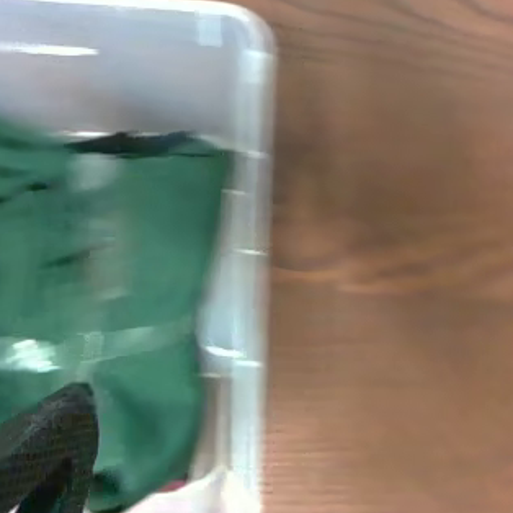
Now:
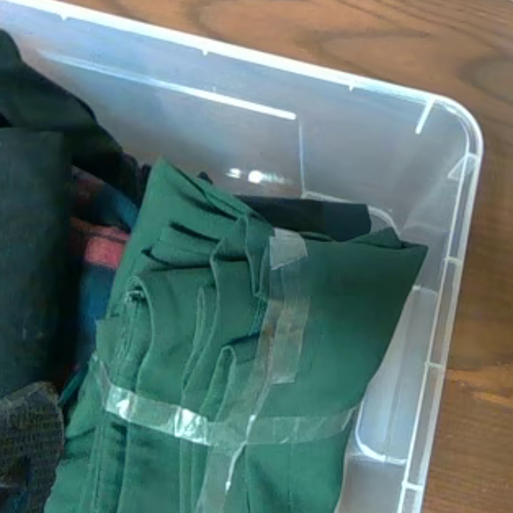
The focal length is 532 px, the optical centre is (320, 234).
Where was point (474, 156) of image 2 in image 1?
[267, 55]
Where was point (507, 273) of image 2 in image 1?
[345, 171]
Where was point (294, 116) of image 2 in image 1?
[94, 51]
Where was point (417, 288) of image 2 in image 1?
[233, 192]
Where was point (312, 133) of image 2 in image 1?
[118, 66]
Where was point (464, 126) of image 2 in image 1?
[252, 29]
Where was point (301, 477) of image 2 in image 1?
[159, 381]
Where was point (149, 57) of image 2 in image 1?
out of view
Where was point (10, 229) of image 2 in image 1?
out of view
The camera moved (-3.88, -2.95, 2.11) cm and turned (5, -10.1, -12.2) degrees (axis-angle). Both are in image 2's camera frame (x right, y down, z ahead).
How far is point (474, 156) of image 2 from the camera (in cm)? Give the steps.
Same point in image 1: (267, 55)
Lens distortion: small
Corrected for the turn = (267, 55) rotated by (-5, 10.1, 12.2) degrees = (394, 107)
Parallax in x = 394 - 474 = -80 px
Pixels from centre = 394 - 320 = 74 px
Depth = (focal length * move right - pixels from centre * move ahead) / parallax = (532 * (-3.88) - 74 * 2.11) / (-80) = (-2064.16 - 156.14) / (-80) = -2220.3 / (-80) = 27.8 cm
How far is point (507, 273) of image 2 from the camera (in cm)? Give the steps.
Same point in image 1: (345, 171)
Lens distortion: small
Corrected for the turn = (345, 171) rotated by (-5, 10.1, 12.2) degrees = (448, 233)
Parallax in x = 448 - 507 = -59 px
Pixels from centre = 448 - 320 = 128 px
Depth = (focal length * move right - pixels from centre * move ahead) / parallax = (532 * (-3.88) - 128 * 2.11) / (-59) = (-2064.16 - 270.08) / (-59) = -2334.24 / (-59) = 39.6 cm
